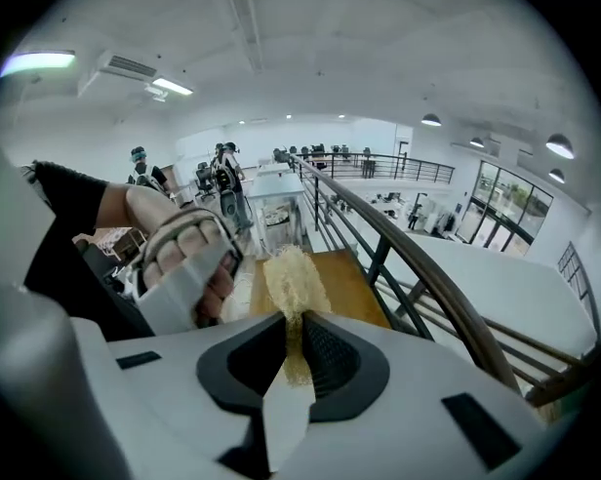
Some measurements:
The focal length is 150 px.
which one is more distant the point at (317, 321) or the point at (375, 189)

The point at (375, 189).

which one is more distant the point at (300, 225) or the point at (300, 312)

The point at (300, 225).

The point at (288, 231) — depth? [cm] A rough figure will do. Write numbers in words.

Two hundred seven centimetres.

